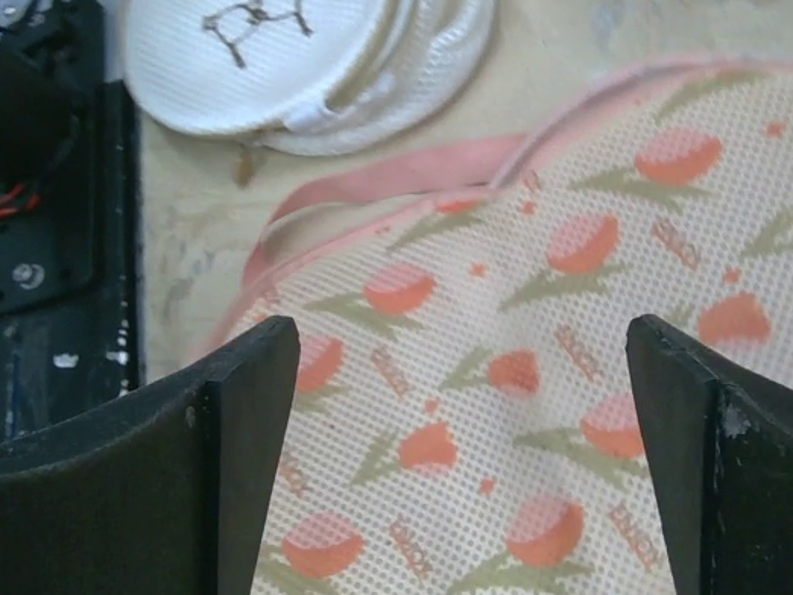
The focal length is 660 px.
In this image, the laundry bag at column 310, row 6 sits on the gripper's left.
The laundry bag at column 310, row 6 sits 331 millimetres from the camera.
